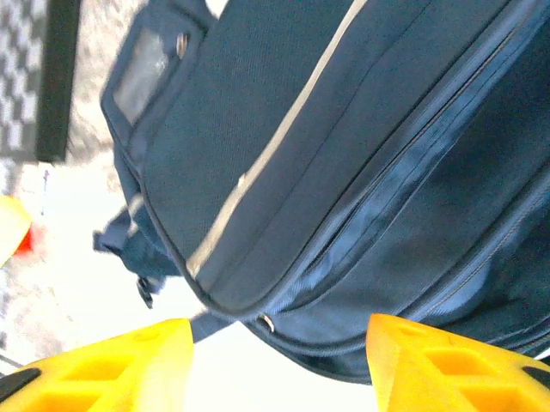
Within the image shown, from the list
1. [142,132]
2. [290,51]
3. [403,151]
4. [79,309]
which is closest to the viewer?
[403,151]

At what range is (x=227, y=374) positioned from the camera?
0.33 m

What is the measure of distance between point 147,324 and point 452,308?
34.6 centimetres

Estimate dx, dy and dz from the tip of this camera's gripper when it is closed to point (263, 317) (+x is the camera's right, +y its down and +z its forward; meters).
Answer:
(-0.008, 0.023, 0.081)

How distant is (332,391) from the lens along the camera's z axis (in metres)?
0.27

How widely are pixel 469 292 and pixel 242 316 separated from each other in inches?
4.03

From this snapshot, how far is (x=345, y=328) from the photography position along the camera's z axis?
15.9cm

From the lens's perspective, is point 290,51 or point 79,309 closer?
point 290,51

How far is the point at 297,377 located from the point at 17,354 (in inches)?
21.57

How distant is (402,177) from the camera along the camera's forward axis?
0.456 ft

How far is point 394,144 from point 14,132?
0.60 m

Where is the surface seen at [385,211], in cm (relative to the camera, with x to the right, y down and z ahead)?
(4.7, 0.3, 14.5)

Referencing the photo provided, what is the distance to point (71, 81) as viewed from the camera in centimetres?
50.4

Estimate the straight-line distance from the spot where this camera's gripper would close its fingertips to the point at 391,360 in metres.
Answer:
0.03

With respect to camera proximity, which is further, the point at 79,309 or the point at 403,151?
the point at 79,309

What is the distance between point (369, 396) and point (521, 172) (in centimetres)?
20.2

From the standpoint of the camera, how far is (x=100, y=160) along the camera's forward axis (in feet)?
1.52

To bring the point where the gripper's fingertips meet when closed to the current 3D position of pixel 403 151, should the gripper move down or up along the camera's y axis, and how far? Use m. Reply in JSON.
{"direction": "up", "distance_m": 0.057}

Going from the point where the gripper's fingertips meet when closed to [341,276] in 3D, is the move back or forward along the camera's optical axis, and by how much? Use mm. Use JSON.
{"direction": "forward", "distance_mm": 58}

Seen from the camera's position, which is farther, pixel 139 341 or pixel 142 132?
pixel 142 132

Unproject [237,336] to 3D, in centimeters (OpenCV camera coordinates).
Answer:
(-3.8, 12.6, 32.3)

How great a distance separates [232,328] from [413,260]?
23.2cm

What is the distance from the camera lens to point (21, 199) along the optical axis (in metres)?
0.56

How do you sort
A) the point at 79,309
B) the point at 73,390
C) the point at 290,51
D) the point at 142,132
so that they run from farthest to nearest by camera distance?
the point at 79,309, the point at 142,132, the point at 290,51, the point at 73,390

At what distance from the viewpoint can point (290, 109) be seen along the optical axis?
0.16 metres

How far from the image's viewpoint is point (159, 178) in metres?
0.22

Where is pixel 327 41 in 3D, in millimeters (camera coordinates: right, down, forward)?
(24, -77, 157)
